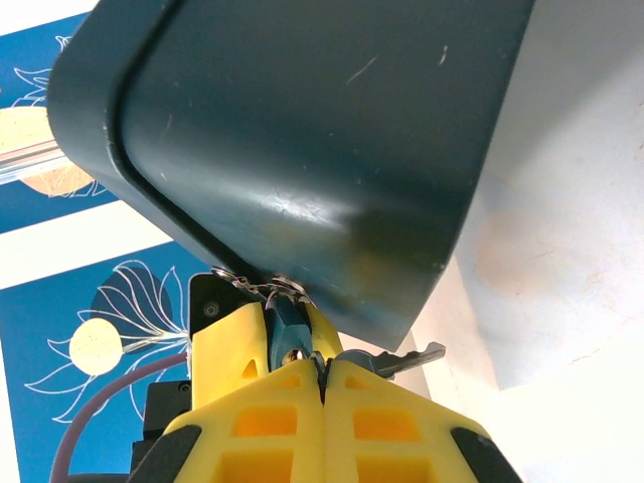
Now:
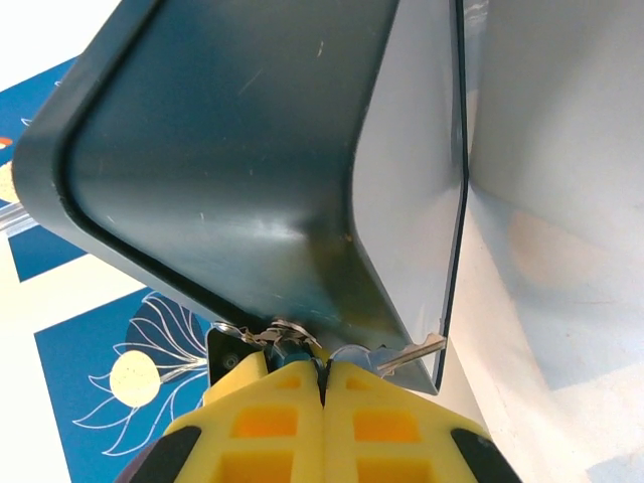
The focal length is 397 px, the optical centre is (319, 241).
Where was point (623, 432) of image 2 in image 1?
[553, 373]
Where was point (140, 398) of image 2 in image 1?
[99, 367]
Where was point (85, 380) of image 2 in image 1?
[43, 344]
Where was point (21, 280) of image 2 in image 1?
out of view
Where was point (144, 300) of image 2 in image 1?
[115, 269]
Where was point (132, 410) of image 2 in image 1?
[89, 377]
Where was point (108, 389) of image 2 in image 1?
[66, 355]
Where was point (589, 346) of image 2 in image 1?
[534, 299]
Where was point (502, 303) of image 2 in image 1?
[465, 279]
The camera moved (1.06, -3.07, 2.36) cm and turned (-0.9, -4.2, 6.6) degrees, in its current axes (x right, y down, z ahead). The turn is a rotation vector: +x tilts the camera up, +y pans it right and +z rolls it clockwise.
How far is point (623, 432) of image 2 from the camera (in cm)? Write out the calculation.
Match in image 1: (553, 373)
Lens distortion: small
With the camera's turn undone = (553, 373) rotated by (0.9, 4.2, -6.6) degrees = (607, 342)
Parallax in y = 342 − 432 = -90 px
Pixels from centre = 342 − 241 = 101 px
Depth = (focal length × move down − pixels from centre × move ahead) / parallax = (397 × (-3.07) − 101 × 2.36) / (-90) = (-1218.79 − 238.36) / (-90) = -1457.15 / (-90) = 16.2 cm
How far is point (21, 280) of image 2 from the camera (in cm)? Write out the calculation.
Match in image 1: out of view, so can't triangulate
Estimated depth ≈ 79.9 cm
